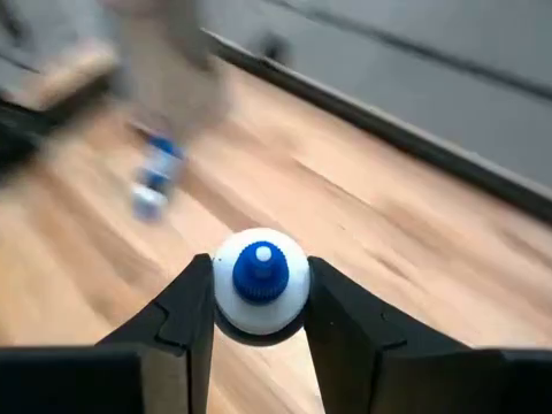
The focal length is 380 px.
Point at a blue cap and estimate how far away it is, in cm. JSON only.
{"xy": [260, 268], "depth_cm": 8.7}
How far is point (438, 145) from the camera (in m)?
0.456
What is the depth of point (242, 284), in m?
0.090
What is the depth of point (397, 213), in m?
0.430
